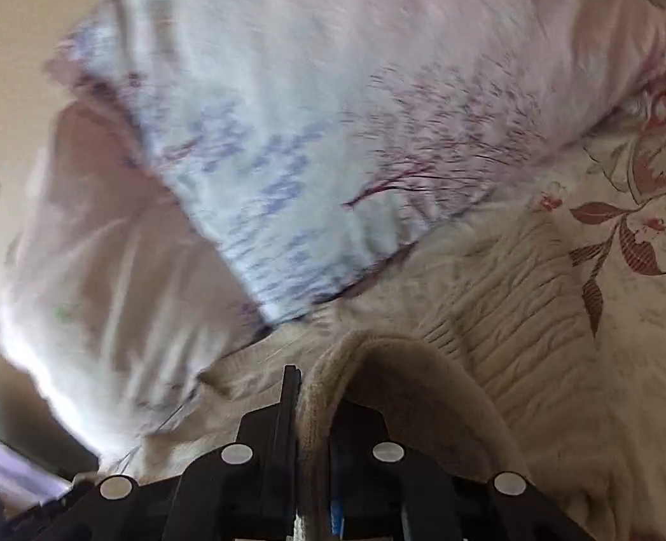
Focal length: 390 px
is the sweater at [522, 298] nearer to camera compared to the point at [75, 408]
yes
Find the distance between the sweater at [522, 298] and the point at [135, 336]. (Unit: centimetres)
38.4 centimetres
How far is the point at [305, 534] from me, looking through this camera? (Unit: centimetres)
8.3 centimetres
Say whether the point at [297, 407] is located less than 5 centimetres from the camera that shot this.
no
